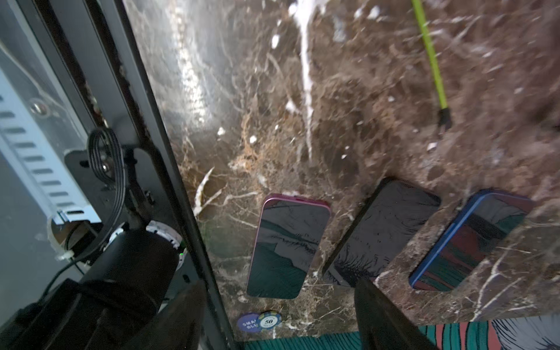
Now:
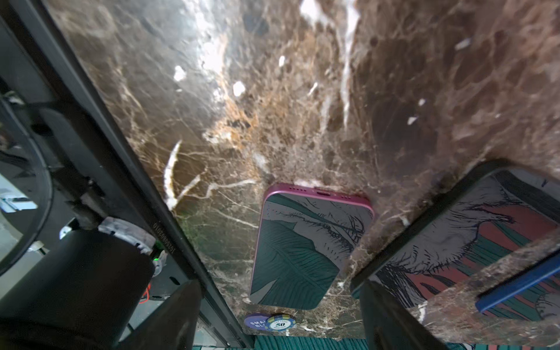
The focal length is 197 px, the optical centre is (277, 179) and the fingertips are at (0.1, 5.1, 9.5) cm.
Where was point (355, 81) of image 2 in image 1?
[313, 137]
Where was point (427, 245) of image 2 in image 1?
[366, 235]
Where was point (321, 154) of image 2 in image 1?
[298, 175]
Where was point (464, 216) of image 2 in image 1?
[383, 214]
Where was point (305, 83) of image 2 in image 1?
[288, 137]
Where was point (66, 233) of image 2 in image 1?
[118, 234]
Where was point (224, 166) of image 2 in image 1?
[238, 183]
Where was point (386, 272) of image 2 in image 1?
[343, 262]
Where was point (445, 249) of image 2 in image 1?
[377, 237]
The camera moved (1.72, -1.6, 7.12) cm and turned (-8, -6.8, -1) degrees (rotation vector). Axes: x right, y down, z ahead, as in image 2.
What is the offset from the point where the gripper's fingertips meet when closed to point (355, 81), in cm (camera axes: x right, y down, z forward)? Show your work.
Match in image 1: (313, 137)
Lens distortion: small
With the camera's turn undone = (313, 137) rotated by (8, 6.8, 1) degrees = (341, 106)
Shift in y = 106 - 81 = 25 px
Pixels from centre = 106 - 179 = -73 px
Depth = (focal length * move down - pixels from centre * move ahead) / shift = (197 * (-1.6) - (-73) * 7.12) / 25 = (-315.2 - (-519.76)) / 25 = 204.56 / 25 = 8.2 cm
Right of the camera ≈ 3.3 cm
Down from the camera ≈ -3.8 cm
Offset = (right, down, depth) - fingertips = (3.3, -3.8, 8.2) - (0.1, 5.1, 9.5) = (3.2, -8.9, -1.3) cm
Would the fingertips close on that exact spot? no
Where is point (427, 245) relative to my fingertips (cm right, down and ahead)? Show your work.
Match in image 1: (366, 235)
Lens distortion: small
With the camera's turn undone = (366, 235) rotated by (8, 6.8, 1) degrees = (392, 211)
Shift in x = 392 - 427 = -35 px
Pixels from centre = 392 - 277 = 115 px
Depth = (focal length * move right - pixels from centre * move ahead) / shift = (197 * 1.72 - 115 * 7.12) / (-35) = (338.84 - 818.8) / (-35) = -479.96 / (-35) = 13.7 cm
Right of the camera ≈ 10.5 cm
Down from the camera ≈ 4.2 cm
Offset = (right, down, depth) - fingertips = (10.5, 4.2, 13.7) - (0.1, 5.1, 9.5) = (10.4, -0.9, 4.2) cm
Would the fingertips close on that exact spot? no
